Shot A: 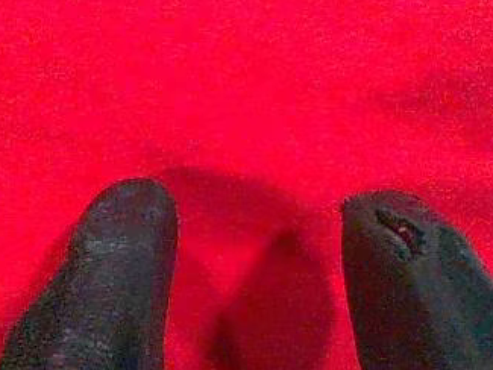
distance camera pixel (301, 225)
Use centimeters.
11.7cm
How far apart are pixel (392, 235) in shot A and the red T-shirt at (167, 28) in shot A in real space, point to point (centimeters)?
6.0cm
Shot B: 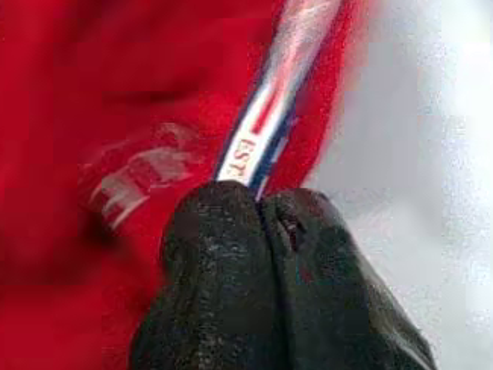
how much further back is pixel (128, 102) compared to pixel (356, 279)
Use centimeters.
6.9cm
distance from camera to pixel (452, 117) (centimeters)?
18.0cm
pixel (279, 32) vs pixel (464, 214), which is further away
pixel (464, 214)
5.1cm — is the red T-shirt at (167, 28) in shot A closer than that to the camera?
no
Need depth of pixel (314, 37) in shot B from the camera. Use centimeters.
13.4cm
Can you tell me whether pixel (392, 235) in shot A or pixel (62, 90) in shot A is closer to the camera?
pixel (392, 235) in shot A
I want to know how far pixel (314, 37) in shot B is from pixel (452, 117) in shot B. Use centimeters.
6.5cm
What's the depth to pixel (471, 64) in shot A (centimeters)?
12.8cm
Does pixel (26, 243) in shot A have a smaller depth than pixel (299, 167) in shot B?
yes
